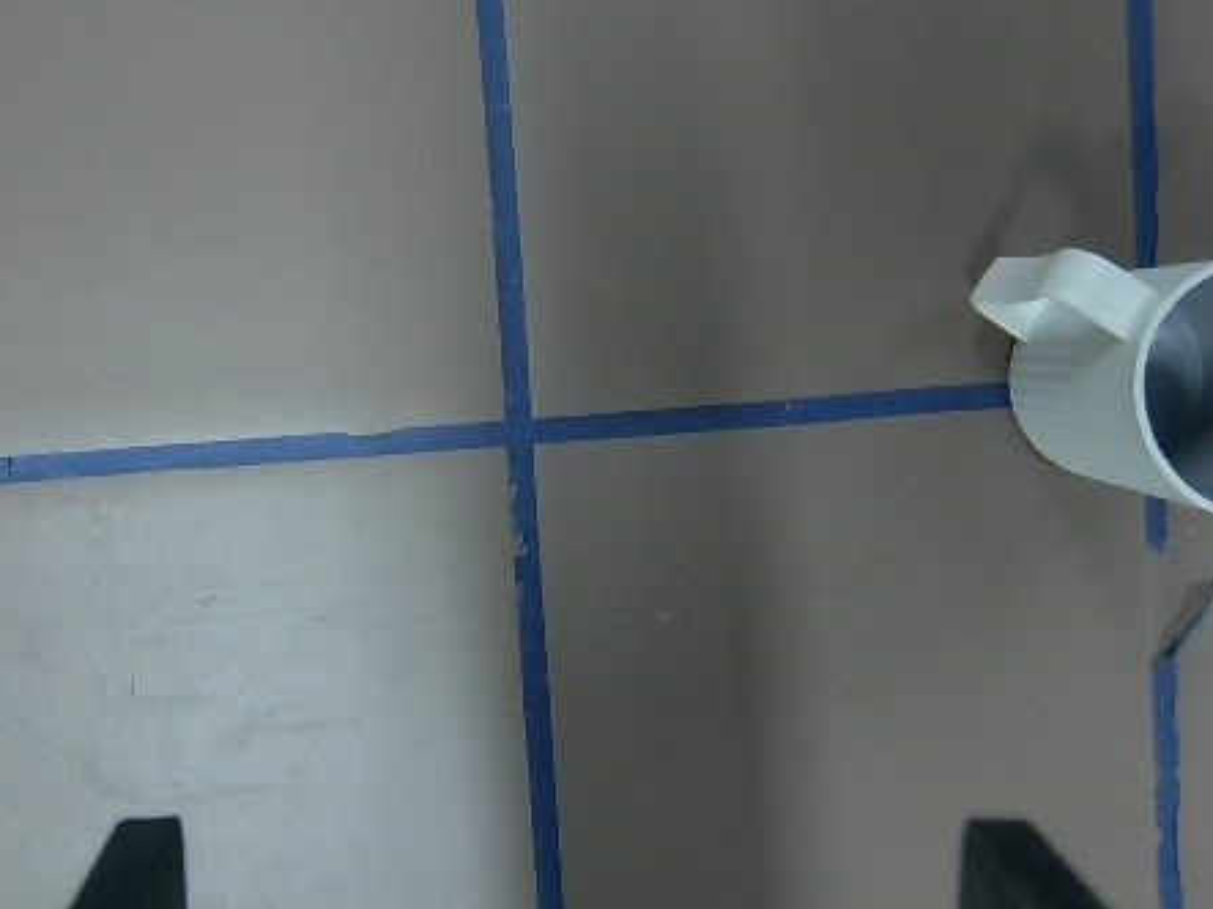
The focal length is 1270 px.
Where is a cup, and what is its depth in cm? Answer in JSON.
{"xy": [1173, 381], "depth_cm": 47.9}
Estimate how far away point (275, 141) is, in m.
0.466
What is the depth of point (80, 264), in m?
0.467
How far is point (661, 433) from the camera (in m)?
0.476
